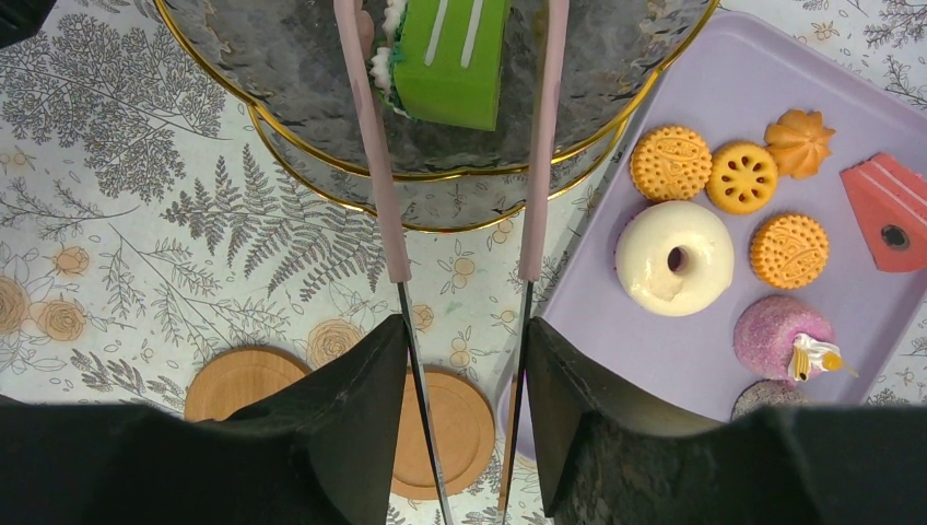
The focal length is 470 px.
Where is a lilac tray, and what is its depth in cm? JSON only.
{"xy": [748, 76], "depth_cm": 29.5}
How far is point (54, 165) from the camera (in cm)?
28.7
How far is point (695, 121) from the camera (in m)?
0.30
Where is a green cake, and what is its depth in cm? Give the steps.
Position in the image: (435, 66)
Endpoints: (376, 51), (500, 65)
Size in pixels = sqrt((500 - 376)^2 + (65 - 51)^2) = 125 px
Physical size ≈ 3.7 cm
Depth = focal length * physical size / size in pixels = 470 * 3.7 / 125 = 13.9 cm
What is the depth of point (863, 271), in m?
0.31
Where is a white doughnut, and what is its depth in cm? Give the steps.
Position in the image: (673, 224)
Endpoints: (615, 258), (734, 258)
Size in pixels = 734 - 615 = 119 px
Physical size ≈ 6.9 cm
Depth = focal length * physical size / size in pixels = 470 * 6.9 / 119 = 27.3 cm
